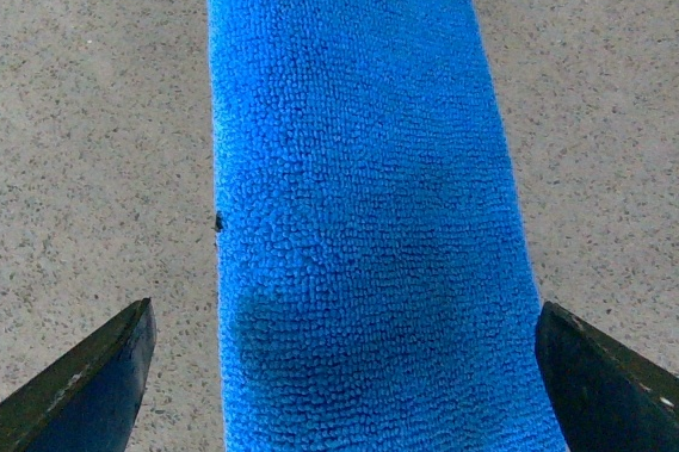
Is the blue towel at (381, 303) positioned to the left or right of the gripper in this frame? Should be right.
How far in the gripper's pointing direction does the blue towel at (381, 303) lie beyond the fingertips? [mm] Roughly 13 mm.
